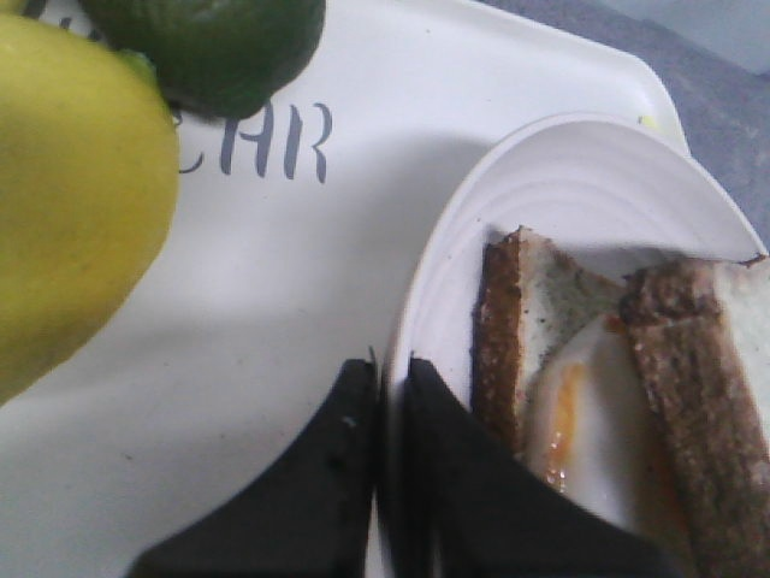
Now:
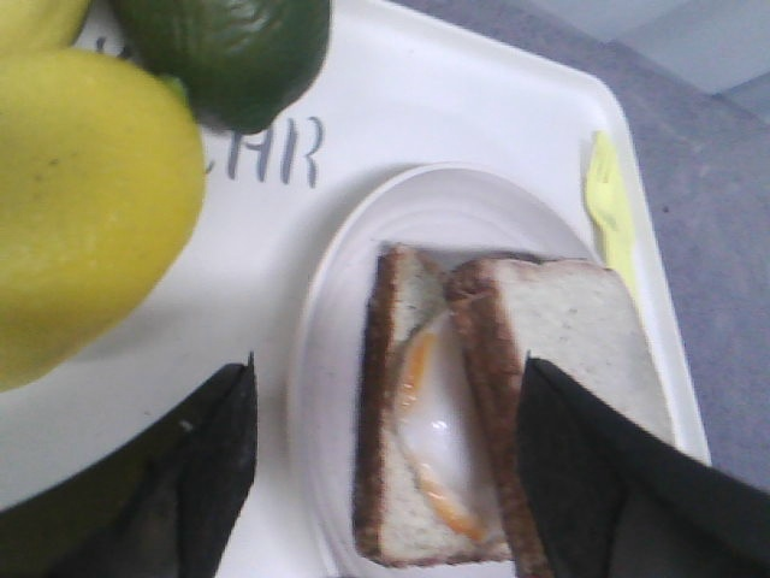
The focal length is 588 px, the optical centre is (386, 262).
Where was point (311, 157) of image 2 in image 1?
[318, 148]
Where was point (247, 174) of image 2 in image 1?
[243, 167]
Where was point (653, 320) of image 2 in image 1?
hidden
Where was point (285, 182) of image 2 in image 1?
[290, 177]
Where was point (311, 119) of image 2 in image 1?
[316, 106]
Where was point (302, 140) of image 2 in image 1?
[308, 129]
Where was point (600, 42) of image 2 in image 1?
[639, 21]
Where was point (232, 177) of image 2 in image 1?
[225, 172]
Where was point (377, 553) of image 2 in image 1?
out of view
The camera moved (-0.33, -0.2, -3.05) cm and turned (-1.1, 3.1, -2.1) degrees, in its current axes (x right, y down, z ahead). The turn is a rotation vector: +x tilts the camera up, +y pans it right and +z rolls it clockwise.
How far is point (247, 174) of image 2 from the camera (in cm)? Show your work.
Same point in image 1: (243, 167)
Lens distortion: small
Corrected for the turn = (243, 167) rotated by (1.1, -3.1, 2.1) degrees = (212, 148)
Disparity in x = 212 - 247 = -35 px
Pixels from centre = 212 - 386 = -174 px
Depth = (focal length * move right - pixels from centre * move ahead) / disparity = (588 * (-0.33) - (-174) * (-3.05)) / (-35) = (-194.04 - 530.7) / (-35) = -724.74 / (-35) = 20.7 cm
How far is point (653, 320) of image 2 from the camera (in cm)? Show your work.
Same point in image 1: hidden, so can't triangulate
Depth by eye ~ 35.7 cm
